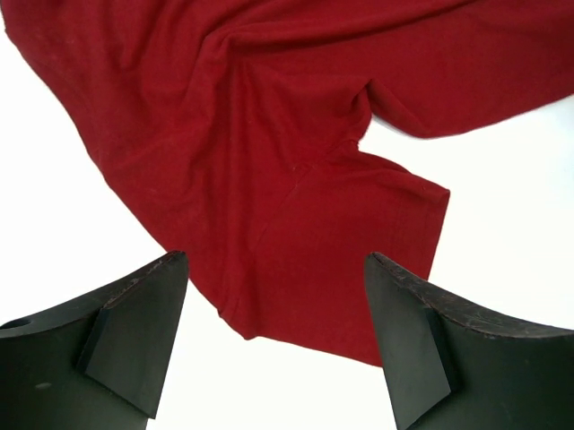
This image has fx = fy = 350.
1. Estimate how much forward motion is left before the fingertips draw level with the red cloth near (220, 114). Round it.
Along the tool axis, the red cloth near (220, 114) sits beyond the tool tip by 7 in.
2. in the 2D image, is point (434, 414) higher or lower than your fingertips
Point (434, 414) is lower in the 2D image.
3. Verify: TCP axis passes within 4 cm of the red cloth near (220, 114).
No
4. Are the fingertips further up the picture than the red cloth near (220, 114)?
No.
